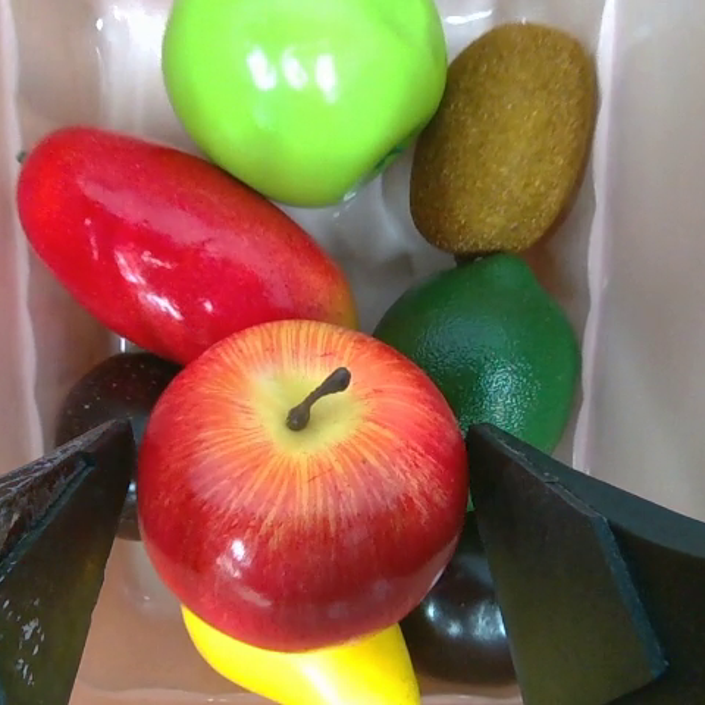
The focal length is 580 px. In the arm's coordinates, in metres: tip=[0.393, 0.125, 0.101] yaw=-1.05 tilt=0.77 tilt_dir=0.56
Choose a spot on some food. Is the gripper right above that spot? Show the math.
Food: at (300, 94)
Spot straight below the gripper: (299, 435)
Error right in the image ≈ 0.000 m
Error up in the image ≈ 0.088 m
Image right, in the arm's axes = (cos(yaw), sin(yaw)) = (cos(-1.05), sin(-1.05)) = (0.498, -0.867)
Image up, in the arm's axes = (-sin(yaw), cos(yaw)) = (0.867, 0.498)
Move = error right · image right + error up · image up = 0.000 · (0.498, -0.867) + 0.088 · (0.867, 0.498) = (0.076, 0.044) m
Goal = tip + move = (0.393, 0.125) + (0.076, 0.044) = (0.469, 0.169) m
Length of the move = √(0.076² + 0.044²) = 0.088 m
Lined up (within 0.02 m)? 0.088 ≥ 0.02, so no
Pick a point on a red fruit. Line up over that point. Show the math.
Red fruit: at (162, 243)
Spot straight below the gripper: (299, 435)
Error right in the image ≈ -0.040 m
Error up in the image ≈ 0.051 m
Image right, in the arm's axes = (cos(yaw), sin(yaw)) = (cos(-1.05), sin(-1.05)) = (0.498, -0.867)
Image up, in the arm's axes = (-sin(yaw), cos(yaw)) = (0.867, 0.498)
Move = error right · image right + error up · image up = -0.040 · (0.498, -0.867) + 0.051 · (0.867, 0.498) = (0.024, 0.060) m
Goal = tip + move = (0.393, 0.125) + (0.024, 0.060) = (0.417, 0.185) m
Length of the move = √(0.024² + 0.060²) = 0.065 m
Already lined up (within 0.02 m)? 0.065 ≥ 0.02, so no
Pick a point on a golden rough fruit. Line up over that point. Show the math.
Golden rough fruit: at (501, 153)
Spot straight below the gripper: (299, 435)
Error right in the image ≈ 0.057 m
Error up in the image ≈ 0.078 m
Image right, in the arm's axes = (cos(yaw), sin(yaw)) = (cos(-1.05), sin(-1.05)) = (0.498, -0.867)
Image up, in the arm's axes = (-sin(yaw), cos(yaw)) = (0.867, 0.498)
Move = error right · image right + error up · image up = 0.057 · (0.498, -0.867) + 0.078 · (0.867, 0.498) = (0.096, -0.011) m
Goal = tip + move = (0.393, 0.125) + (0.096, -0.011) = (0.489, 0.114) m
Length of the move = √(0.096² + (-0.011)²) = 0.097 m
Already lined up (within 0.02 m)? 0.097 ≥ 0.02, so no
